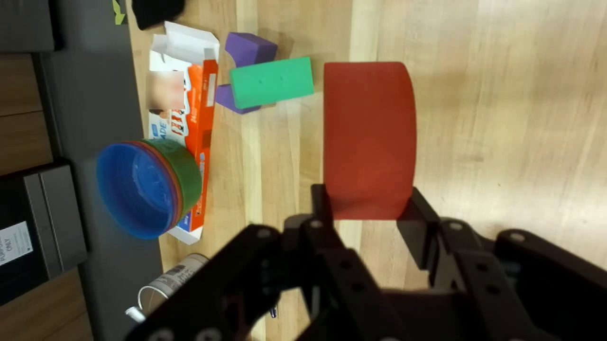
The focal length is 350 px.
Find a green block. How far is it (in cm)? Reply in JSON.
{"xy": [271, 82], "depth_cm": 31.9}
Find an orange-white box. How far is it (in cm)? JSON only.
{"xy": [184, 50], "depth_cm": 41.8}
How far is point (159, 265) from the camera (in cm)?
227.3
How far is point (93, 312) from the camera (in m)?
2.884
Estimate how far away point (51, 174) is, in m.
2.250
